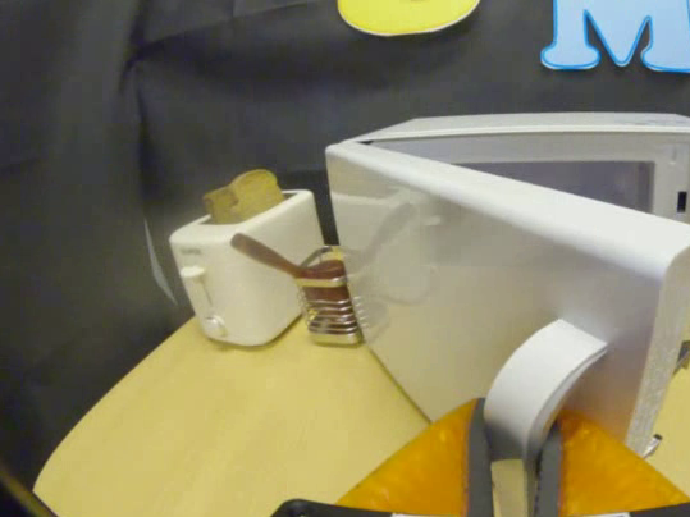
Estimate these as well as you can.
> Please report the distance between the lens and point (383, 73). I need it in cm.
75.2 centimeters
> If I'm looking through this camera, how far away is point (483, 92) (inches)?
28.4 inches
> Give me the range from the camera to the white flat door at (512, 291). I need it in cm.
14.2 centimeters
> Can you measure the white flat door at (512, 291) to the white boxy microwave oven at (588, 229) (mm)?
47 millimeters
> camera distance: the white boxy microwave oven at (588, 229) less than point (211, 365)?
yes
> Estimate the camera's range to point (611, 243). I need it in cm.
9.4 centimeters
